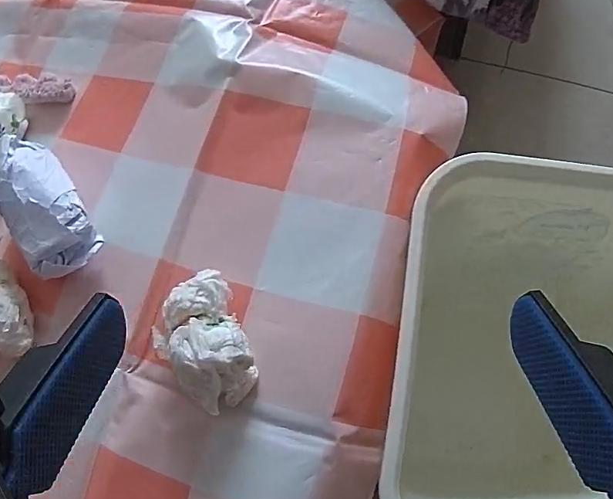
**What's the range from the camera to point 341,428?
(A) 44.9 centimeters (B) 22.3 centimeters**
(B)

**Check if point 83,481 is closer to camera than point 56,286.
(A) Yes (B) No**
(A)

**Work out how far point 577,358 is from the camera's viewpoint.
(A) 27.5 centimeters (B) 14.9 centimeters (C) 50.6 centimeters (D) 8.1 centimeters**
(D)

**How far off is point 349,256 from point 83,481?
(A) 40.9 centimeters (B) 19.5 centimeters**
(B)

